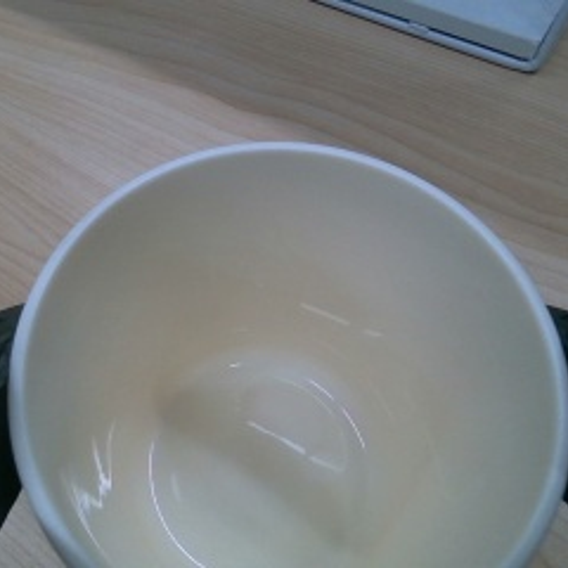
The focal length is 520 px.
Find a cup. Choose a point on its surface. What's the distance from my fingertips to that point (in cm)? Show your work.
Where the fingertips would meet: at (267, 313), depth ≈ 11.2 cm
Cup: at (294, 356), depth ≈ 12.3 cm
Forward = object depth − fingertip depth = 12.3 − 11.2 = 1.1 cm
Right of the fingertips ≈ 0.7 cm
Down from the fingertips ≈ 1.1 cm
Straight-line distance = √(forward² + right² + down²) = √(1.1² + 0.7² + 1.1²) = 1.7 cm
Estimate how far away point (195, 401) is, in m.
0.12
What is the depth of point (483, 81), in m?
0.24
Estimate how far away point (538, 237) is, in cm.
19.4
